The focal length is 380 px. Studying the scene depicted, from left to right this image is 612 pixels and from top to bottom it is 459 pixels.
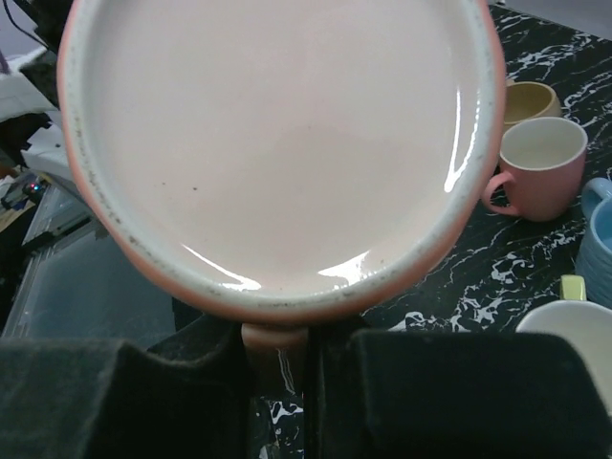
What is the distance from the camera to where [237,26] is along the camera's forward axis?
85mm

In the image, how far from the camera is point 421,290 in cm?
46.5

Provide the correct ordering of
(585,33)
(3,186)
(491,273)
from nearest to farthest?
(491,273)
(585,33)
(3,186)

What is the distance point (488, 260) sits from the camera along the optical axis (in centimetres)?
45.2

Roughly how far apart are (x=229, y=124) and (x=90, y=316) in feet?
2.586

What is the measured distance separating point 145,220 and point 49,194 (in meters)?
1.322

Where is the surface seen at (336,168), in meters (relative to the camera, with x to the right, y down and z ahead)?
(0.006, -0.014, 0.080)

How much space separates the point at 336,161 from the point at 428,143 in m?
0.020

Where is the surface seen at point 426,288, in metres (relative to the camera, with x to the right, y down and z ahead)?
(0.149, 0.068, 0.464)

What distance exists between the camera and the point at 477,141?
7.7cm

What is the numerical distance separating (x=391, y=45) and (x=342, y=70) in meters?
0.012

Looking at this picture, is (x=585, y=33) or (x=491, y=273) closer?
(x=491, y=273)

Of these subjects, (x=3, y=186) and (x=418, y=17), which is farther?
(x=3, y=186)

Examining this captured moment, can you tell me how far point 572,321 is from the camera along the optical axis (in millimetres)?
273

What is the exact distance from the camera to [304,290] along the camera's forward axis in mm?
76

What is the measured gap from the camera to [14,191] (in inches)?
49.94

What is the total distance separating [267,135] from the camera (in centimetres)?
8.1

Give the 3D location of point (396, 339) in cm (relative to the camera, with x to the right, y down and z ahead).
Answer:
(0.9, 1.0, 3.6)

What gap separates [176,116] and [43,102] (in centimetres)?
48.4

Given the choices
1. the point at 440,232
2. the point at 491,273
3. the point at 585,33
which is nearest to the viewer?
the point at 440,232

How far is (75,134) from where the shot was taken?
7.8 centimetres

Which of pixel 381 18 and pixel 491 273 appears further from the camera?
pixel 491 273
